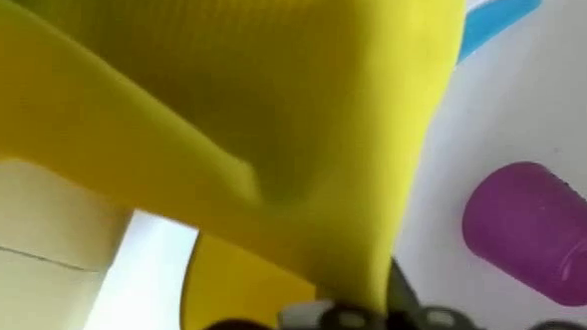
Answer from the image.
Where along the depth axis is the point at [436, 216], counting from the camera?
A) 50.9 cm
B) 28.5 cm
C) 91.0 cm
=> A) 50.9 cm
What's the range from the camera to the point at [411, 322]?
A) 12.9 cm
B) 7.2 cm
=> A) 12.9 cm
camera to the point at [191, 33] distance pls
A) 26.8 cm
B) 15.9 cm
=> B) 15.9 cm
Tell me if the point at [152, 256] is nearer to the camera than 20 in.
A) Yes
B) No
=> A) Yes
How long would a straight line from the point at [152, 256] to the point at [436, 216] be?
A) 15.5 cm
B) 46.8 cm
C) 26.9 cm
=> C) 26.9 cm
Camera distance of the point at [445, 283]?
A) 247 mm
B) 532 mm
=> B) 532 mm
